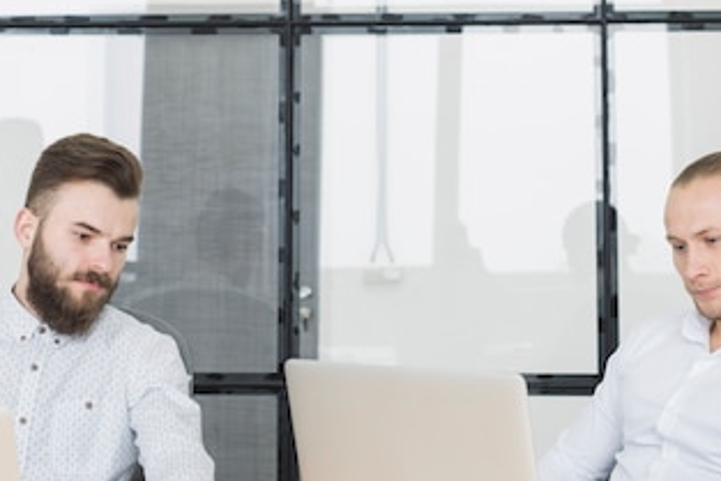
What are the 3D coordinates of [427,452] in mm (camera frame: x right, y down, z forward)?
(84, 264, 1671)

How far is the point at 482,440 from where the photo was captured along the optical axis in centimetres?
161

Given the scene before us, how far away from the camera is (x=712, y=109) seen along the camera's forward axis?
3.09 meters

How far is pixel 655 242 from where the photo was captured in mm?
3081

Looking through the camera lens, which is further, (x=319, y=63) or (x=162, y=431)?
(x=319, y=63)

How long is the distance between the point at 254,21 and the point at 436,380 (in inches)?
67.5

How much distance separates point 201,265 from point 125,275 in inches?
7.2

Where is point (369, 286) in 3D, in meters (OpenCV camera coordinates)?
(0.02, 0.11, 3.14)

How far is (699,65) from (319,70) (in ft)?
2.95

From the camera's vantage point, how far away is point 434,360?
10.3ft

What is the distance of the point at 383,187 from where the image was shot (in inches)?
124

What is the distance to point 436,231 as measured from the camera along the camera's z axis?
313 centimetres

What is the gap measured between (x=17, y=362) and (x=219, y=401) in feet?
2.46

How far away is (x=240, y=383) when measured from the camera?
10.4ft

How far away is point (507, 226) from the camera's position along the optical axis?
3117 mm

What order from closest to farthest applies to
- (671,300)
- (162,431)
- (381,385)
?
(381,385)
(162,431)
(671,300)

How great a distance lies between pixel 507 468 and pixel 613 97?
1.68 metres

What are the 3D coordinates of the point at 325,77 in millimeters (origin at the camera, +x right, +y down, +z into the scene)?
(-83, -392, 3164)

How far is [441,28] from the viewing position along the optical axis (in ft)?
10.3

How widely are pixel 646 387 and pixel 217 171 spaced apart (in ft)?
3.84

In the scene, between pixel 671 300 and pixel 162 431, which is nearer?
pixel 162 431

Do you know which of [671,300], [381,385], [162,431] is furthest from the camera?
[671,300]
